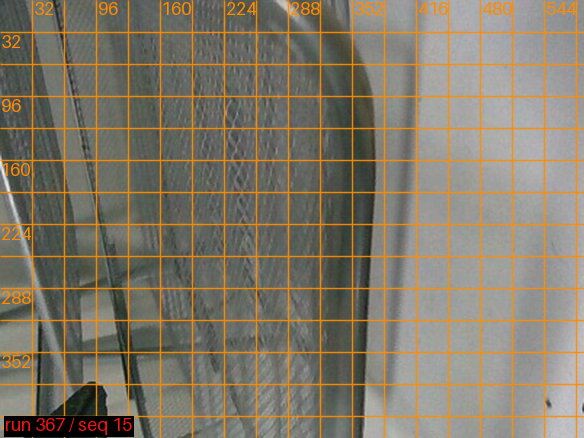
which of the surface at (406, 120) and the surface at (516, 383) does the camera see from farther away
the surface at (406, 120)
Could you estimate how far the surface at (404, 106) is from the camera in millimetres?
~251 millimeters
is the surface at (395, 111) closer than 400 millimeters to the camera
yes
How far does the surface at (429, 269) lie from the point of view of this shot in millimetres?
~252 millimeters
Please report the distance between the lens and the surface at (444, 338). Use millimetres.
~251 millimeters
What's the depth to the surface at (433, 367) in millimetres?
~263 millimeters
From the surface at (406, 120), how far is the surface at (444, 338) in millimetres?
~96 millimeters
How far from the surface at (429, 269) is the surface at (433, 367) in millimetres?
~48 millimeters
